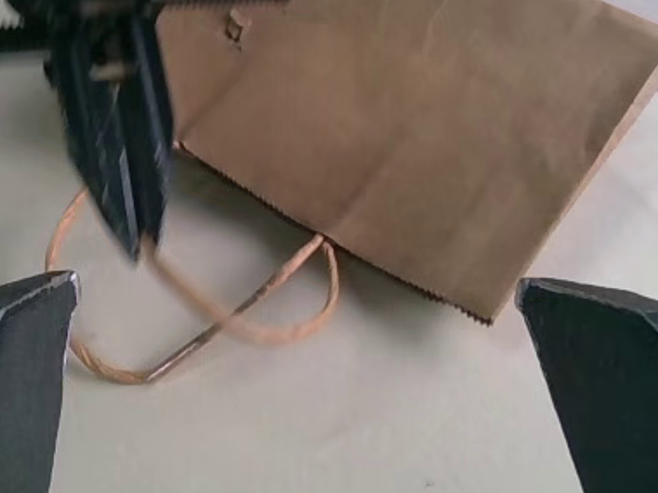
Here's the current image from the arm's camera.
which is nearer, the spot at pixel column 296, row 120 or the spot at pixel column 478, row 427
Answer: The spot at pixel column 478, row 427.
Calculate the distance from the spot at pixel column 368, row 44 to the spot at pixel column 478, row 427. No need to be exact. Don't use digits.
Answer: One hundred forty-eight millimetres.
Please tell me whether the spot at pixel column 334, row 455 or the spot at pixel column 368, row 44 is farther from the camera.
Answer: The spot at pixel column 368, row 44.
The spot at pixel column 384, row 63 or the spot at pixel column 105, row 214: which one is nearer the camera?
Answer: The spot at pixel column 105, row 214.
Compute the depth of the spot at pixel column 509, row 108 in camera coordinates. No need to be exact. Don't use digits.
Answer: Two hundred fifty-five millimetres.
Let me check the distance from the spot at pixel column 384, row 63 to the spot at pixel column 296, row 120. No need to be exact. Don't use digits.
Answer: Forty-one millimetres.
